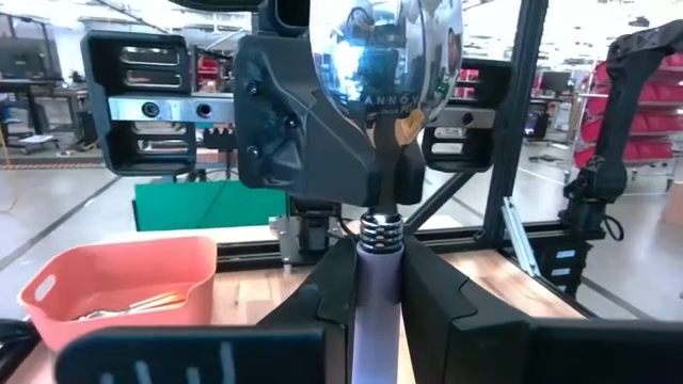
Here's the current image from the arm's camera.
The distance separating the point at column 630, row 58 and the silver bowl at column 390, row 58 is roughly 0.816 m.
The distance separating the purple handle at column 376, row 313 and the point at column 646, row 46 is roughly 0.823 m.
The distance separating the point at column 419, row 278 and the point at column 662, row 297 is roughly 2.887 m.
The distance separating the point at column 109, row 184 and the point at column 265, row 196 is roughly 3.128 m.
